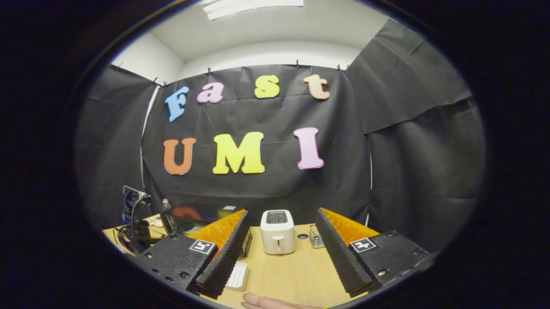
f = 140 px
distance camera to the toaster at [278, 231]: 40 cm.
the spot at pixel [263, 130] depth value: 91 cm.
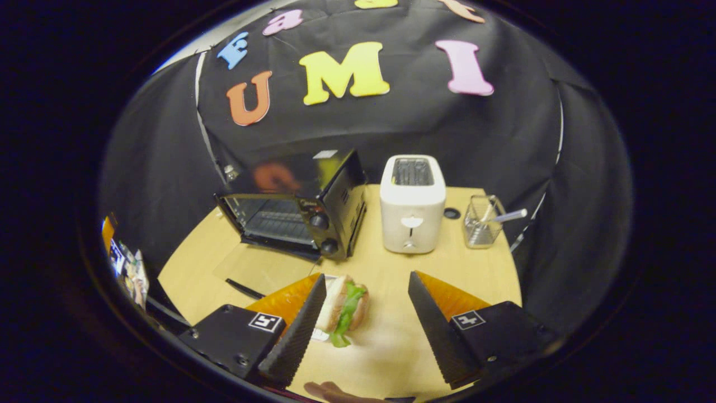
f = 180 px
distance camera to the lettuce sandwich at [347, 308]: 18 cm.
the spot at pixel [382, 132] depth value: 62 cm.
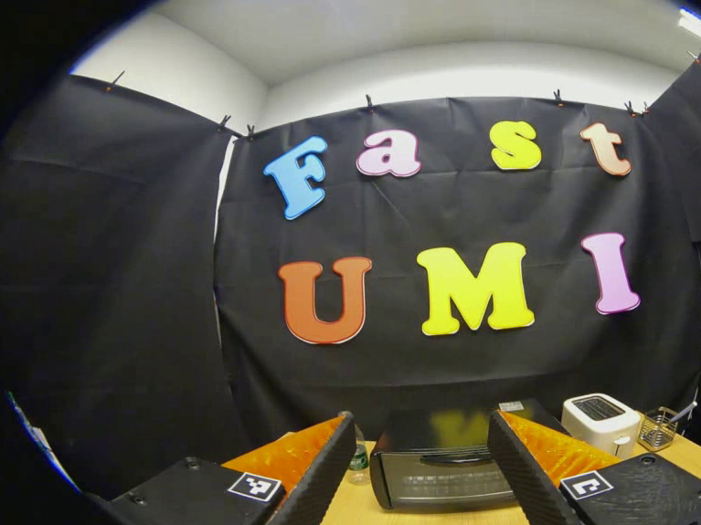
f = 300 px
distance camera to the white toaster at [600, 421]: 29 cm.
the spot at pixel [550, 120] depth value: 83 cm.
